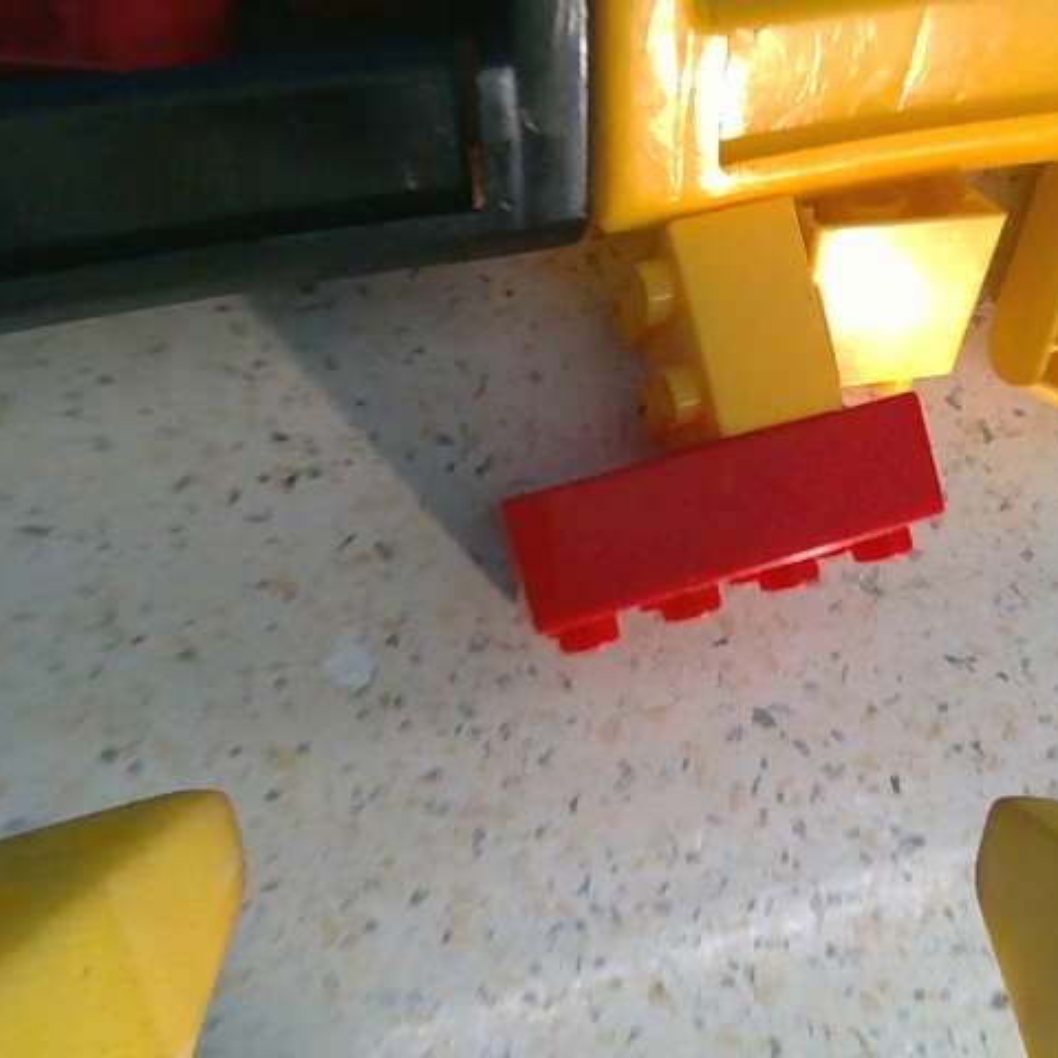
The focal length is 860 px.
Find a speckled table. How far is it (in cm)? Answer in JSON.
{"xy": [223, 662], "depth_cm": 13.9}
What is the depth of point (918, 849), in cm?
16.0
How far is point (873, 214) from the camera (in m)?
0.128
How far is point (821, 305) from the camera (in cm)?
12.6
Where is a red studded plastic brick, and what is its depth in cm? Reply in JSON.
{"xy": [721, 525], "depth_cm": 12.0}
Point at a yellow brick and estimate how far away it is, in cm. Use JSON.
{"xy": [739, 318], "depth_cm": 12.2}
